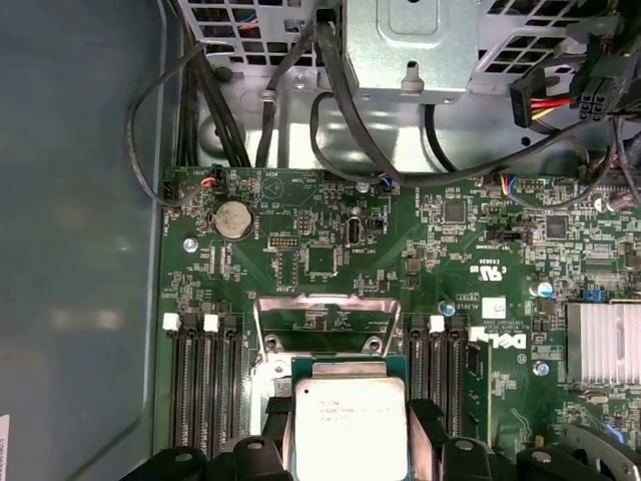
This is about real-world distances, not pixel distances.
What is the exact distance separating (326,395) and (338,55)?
0.128 m

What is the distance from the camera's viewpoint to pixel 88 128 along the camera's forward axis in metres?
0.150

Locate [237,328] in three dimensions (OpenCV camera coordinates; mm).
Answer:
(-43, 43, 205)

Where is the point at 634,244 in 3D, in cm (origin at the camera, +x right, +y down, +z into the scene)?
(17.7, -0.1, 22.1)

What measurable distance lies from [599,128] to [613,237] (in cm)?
6.4

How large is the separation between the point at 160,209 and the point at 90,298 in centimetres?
7.5

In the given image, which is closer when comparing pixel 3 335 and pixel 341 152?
pixel 3 335

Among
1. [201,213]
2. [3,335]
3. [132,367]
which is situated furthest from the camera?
[201,213]

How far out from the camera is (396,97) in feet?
0.490

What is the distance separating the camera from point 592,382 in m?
0.206

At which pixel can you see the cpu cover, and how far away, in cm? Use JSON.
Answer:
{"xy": [327, 319], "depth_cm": 21.7}

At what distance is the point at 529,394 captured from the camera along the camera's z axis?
0.216m

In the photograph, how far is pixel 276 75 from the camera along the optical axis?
230 mm

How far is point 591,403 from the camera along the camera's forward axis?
0.215m

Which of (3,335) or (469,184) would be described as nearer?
(3,335)

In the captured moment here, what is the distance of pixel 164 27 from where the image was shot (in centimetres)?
21.8

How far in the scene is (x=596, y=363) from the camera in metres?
0.206

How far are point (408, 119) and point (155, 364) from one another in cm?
20.0
